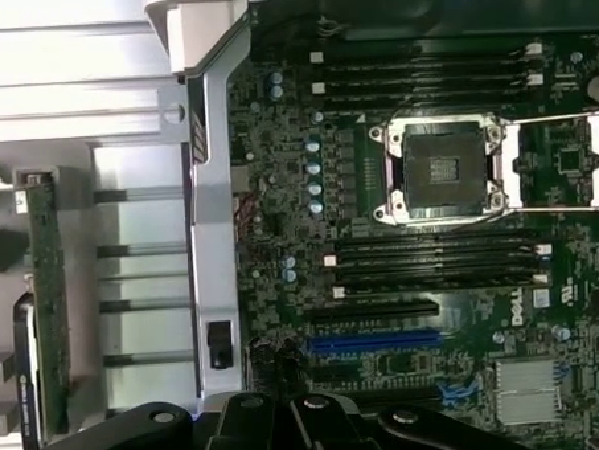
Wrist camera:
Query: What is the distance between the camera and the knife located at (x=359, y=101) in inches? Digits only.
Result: Knife not visible.
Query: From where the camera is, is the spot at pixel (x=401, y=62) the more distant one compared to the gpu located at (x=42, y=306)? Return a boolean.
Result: True
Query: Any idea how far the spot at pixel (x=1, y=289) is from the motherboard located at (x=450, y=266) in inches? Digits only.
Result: 12.5
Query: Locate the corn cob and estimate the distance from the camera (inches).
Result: Corn cob not found.
